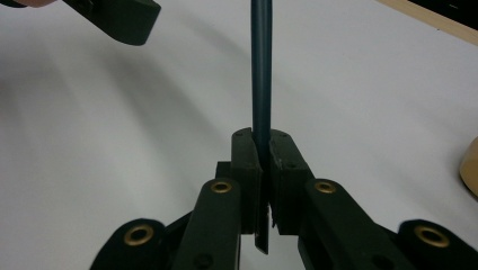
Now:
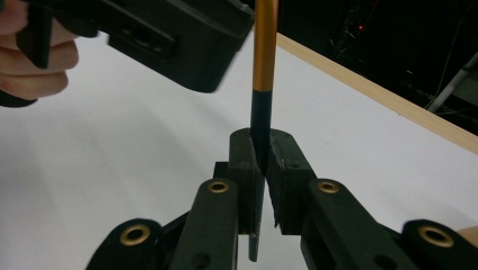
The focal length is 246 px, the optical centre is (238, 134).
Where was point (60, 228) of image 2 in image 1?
[87, 128]
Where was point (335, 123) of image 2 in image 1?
[362, 38]
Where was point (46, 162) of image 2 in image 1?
[68, 75]
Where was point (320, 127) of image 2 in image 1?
[345, 42]
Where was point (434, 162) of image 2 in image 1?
[475, 74]
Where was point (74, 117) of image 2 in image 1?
[90, 36]
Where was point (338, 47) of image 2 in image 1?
out of view
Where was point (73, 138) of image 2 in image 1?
[91, 55]
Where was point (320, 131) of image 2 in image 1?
[345, 46]
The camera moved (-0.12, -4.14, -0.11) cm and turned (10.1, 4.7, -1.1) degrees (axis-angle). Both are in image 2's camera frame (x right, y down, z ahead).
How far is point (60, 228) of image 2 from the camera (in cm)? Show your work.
Same point in image 1: (87, 128)
Lens distortion: small
With the camera's turn undone = (87, 128) rotated by (-10.1, -4.7, 1.1) degrees = (56, 169)
Shift in y = 169 - 228 = -59 px
Pixels from centre = 169 - 134 = 35 px
Depth = (focal length * move down - pixels from centre * move ahead) / shift = (246 * (-4.14) - 35 * (-0.11)) / (-59) = (-1018.44 - (-3.85)) / (-59) = -1014.59 / (-59) = 17.2 cm
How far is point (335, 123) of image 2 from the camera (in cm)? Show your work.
Same point in image 1: (362, 38)
Lens distortion: small
With the camera's turn undone = (362, 38) rotated by (-10.1, -4.7, 1.1) degrees = (334, 90)
Shift in y = 90 - 123 = -33 px
Pixels from centre = 90 - 134 = -44 px
Depth = (focal length * move down - pixels from centre * move ahead) / shift = (246 * (-4.14) - (-44) * (-0.11)) / (-33) = (-1018.44 - 4.84) / (-33) = -1023.28 / (-33) = 31.0 cm
